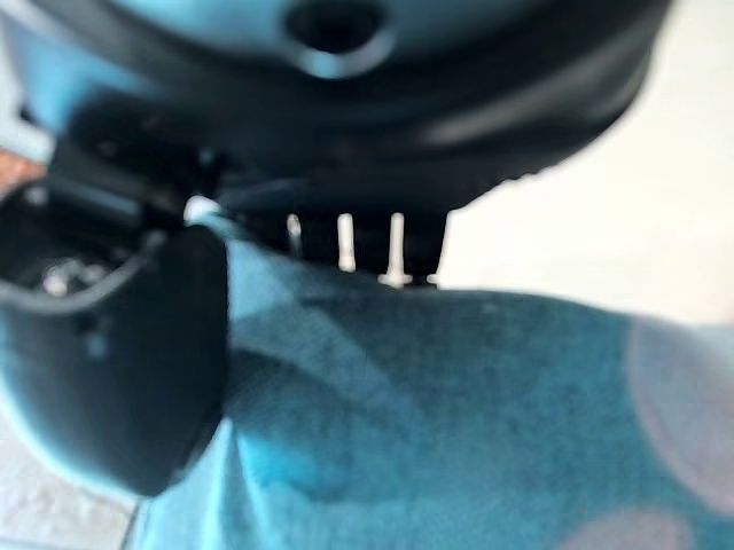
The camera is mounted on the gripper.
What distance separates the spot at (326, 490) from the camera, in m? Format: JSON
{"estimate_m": 0.093}
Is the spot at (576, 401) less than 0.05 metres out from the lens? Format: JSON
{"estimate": false}
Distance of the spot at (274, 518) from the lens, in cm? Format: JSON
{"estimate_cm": 9.1}
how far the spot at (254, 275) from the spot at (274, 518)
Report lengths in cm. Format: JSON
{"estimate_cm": 6.6}
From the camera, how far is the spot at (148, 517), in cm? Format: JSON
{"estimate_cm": 10.2}
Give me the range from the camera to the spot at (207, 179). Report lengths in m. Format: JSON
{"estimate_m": 0.071}
